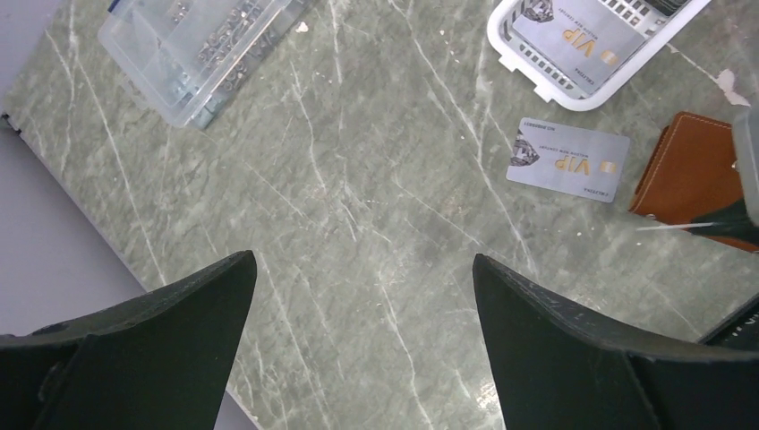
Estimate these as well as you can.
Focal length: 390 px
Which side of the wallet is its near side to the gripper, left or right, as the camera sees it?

left

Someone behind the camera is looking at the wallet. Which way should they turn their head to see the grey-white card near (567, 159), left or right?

left

